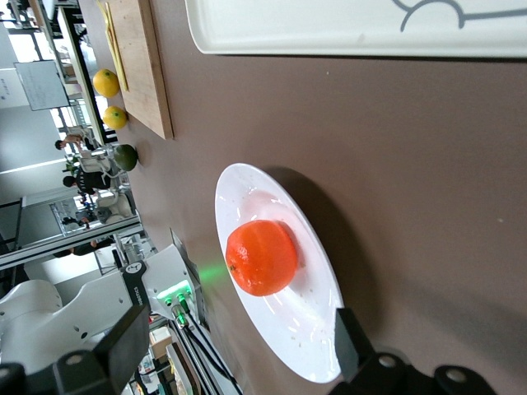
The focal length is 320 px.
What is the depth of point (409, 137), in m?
0.175
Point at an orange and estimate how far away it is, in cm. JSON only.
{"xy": [260, 254], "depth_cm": 28.2}
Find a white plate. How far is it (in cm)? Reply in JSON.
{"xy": [293, 318], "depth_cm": 33.6}
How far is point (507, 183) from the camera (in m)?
0.141
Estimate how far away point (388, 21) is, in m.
0.164
